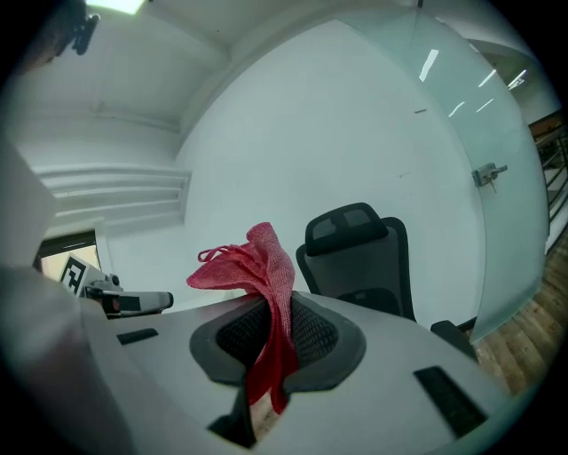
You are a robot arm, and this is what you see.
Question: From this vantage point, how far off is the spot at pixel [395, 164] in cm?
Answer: Around 51.0 cm.

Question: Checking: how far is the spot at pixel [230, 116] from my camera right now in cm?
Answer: It's roughly 91.6 cm from the lens.

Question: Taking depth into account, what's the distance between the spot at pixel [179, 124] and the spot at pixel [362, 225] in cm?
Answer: About 280.7 cm apart.

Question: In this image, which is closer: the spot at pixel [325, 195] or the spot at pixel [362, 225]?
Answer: The spot at pixel [362, 225] is closest.

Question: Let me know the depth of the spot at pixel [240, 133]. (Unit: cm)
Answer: Maybe 88.8 cm.

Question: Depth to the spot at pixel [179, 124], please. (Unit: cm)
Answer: Roughly 154.4 cm from the viewpoint.

